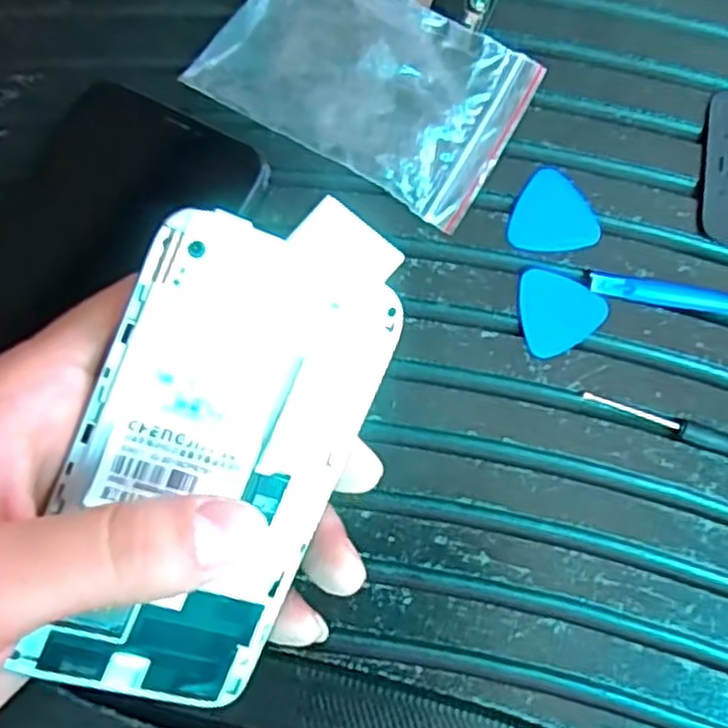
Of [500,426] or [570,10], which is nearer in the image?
[500,426]

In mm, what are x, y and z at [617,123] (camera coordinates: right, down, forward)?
(92, -87, 271)

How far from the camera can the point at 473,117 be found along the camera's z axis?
265 mm

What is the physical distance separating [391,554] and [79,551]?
11.6 cm

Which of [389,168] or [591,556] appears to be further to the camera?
[389,168]

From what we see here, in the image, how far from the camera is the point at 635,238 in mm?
260

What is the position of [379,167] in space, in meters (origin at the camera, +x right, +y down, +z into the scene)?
(0.005, -0.068, 0.262)

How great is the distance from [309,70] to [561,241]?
105 mm

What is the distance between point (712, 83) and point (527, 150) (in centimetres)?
7.4

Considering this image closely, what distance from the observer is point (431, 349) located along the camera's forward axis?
25.2cm

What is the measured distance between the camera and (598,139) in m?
0.269

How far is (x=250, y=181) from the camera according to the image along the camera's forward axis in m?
0.258

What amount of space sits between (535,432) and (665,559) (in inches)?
2.20

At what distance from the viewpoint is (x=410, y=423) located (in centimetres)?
24.8

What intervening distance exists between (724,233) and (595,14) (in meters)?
0.096

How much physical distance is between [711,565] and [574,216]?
12.3 cm

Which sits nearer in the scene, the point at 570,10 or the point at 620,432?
the point at 620,432

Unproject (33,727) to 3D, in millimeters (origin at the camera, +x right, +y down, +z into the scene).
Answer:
(-96, 106, 227)

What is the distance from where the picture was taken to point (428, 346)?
25.2 cm

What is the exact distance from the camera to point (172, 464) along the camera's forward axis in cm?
18.6

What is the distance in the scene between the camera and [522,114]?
0.876ft
